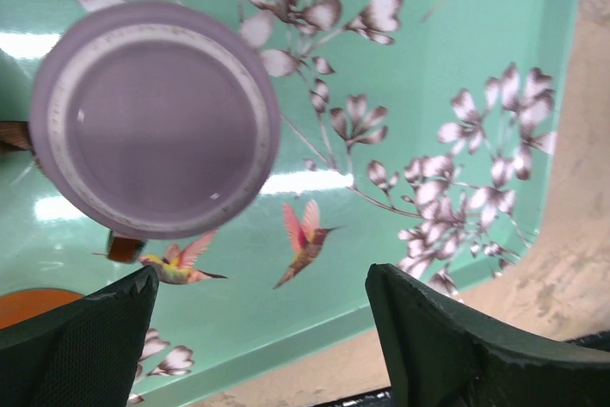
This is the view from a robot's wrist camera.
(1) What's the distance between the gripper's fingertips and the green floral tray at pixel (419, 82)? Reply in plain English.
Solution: 172 millimeters in a straight line.
